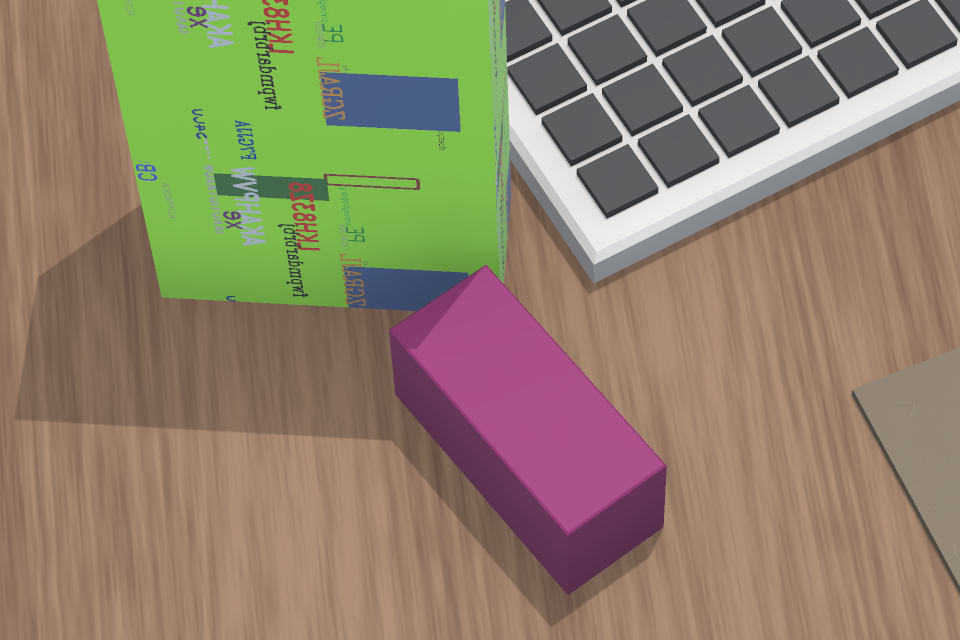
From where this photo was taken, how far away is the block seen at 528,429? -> 82.4 centimetres
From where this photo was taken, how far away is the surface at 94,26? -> 93.2 centimetres
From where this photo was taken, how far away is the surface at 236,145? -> 81.7 centimetres
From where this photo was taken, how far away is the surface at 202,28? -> 77.3 centimetres
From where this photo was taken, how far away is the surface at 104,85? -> 92.2 centimetres
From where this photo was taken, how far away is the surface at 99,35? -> 93.0 centimetres
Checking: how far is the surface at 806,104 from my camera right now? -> 89.2 centimetres
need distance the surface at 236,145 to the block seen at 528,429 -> 10.1 centimetres
